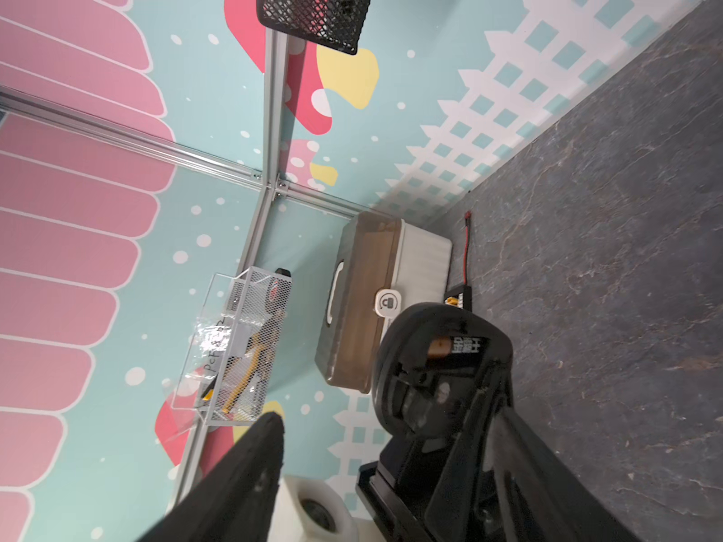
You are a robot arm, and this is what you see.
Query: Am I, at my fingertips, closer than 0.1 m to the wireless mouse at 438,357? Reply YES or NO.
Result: YES.
